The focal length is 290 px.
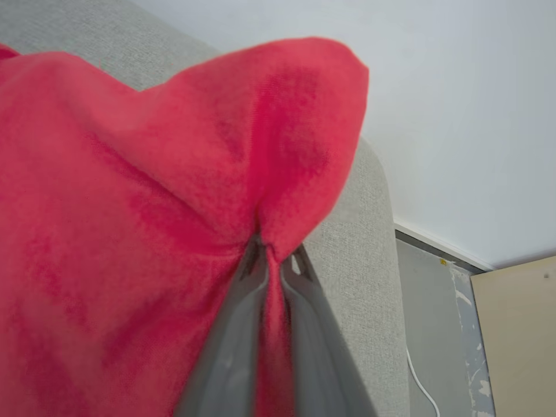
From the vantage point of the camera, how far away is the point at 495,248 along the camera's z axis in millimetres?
745

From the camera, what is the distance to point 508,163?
0.521 m

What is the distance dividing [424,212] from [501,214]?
0.172 meters

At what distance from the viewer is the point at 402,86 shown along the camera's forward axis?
439 mm

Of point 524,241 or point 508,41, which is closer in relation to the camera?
point 508,41

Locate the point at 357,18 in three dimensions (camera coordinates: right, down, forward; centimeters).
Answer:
(10.2, -24.5, 37.7)

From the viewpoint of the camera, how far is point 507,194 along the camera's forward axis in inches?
22.97

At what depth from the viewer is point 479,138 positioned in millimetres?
489

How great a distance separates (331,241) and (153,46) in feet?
0.715

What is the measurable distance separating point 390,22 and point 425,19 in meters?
0.043

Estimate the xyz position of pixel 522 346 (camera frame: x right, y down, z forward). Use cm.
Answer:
(62.8, 35.4, 67.1)

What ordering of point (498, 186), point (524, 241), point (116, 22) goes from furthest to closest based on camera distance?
1. point (524, 241)
2. point (498, 186)
3. point (116, 22)

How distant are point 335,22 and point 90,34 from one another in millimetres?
297

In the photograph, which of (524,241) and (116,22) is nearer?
(116,22)

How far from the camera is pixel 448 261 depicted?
0.828 meters

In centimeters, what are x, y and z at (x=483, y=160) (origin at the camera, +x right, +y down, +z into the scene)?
(38.6, -9.0, 52.5)

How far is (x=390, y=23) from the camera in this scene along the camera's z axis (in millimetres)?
376

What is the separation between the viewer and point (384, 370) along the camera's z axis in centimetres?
20.9

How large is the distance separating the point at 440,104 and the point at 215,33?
355 mm

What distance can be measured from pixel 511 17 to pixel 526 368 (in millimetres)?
775

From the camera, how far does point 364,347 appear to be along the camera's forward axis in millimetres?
210

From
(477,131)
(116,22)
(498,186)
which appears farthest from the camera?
(498,186)

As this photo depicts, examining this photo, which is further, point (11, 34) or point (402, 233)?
point (402, 233)
